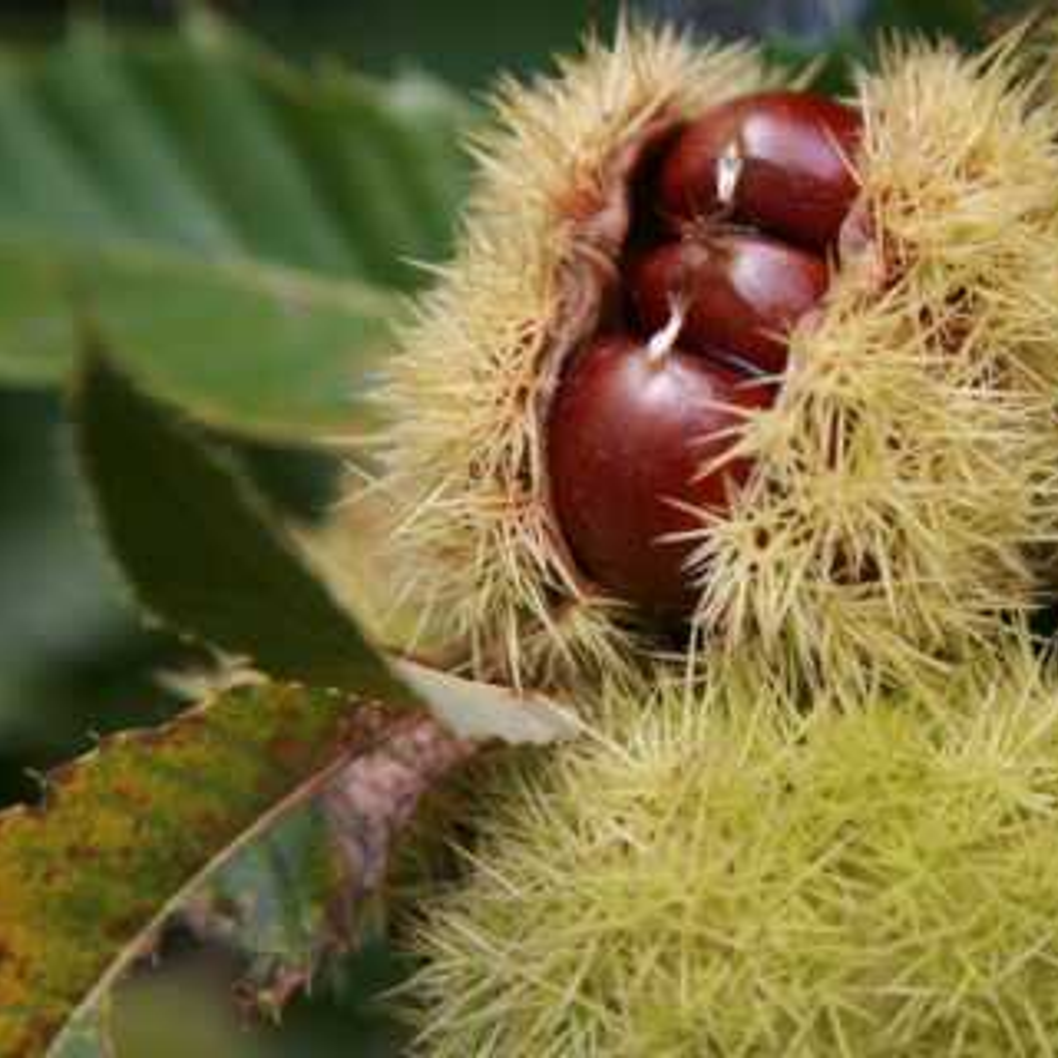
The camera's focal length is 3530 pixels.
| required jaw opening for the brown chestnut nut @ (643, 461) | 0.022 meters. |
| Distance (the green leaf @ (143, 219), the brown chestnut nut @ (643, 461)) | 0.166 meters. |
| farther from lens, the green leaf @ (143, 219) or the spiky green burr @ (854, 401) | The green leaf. |
